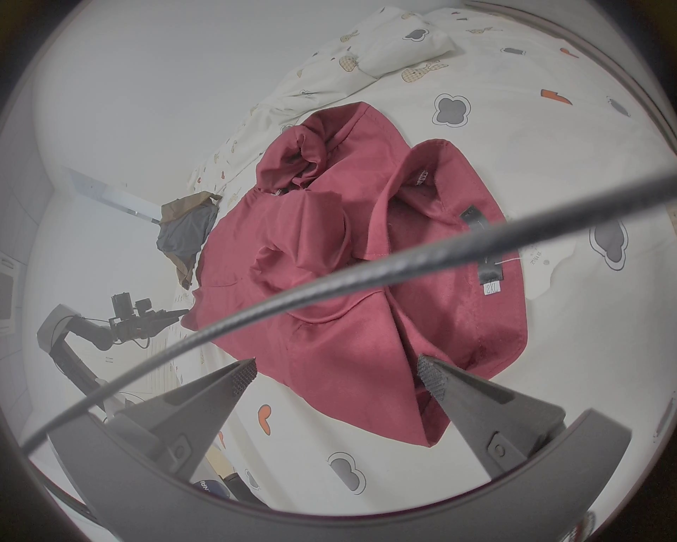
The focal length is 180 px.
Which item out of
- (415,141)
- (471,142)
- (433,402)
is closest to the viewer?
(433,402)

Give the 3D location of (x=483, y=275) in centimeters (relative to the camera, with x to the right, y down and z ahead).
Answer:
(8.9, 0.2, 9.4)

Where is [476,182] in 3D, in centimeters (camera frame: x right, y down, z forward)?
(8.8, -5.7, 9.3)

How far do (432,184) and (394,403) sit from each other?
162 millimetres

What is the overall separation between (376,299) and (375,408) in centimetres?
6.7

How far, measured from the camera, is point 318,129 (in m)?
0.222

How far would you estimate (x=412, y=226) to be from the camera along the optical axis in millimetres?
142

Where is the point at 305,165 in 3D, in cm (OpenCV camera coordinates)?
(-4.5, -14.7, 23.1)

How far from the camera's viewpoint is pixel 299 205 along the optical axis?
131 millimetres

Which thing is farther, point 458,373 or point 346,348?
point 346,348

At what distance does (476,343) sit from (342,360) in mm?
84

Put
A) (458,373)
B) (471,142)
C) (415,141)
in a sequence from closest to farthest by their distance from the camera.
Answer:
(458,373), (471,142), (415,141)

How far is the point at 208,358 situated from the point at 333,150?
0.498 m

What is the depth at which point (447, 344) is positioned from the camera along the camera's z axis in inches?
4.15

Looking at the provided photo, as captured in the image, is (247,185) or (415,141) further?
(247,185)

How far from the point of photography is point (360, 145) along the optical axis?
0.689 ft

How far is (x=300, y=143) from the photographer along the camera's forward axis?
0.195m

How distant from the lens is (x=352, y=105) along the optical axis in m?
0.196

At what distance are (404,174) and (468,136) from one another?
0.100 m

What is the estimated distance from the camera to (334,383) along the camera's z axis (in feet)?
0.350

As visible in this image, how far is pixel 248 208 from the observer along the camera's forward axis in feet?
1.261

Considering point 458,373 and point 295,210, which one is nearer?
point 458,373

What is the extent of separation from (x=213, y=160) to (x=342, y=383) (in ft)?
4.268
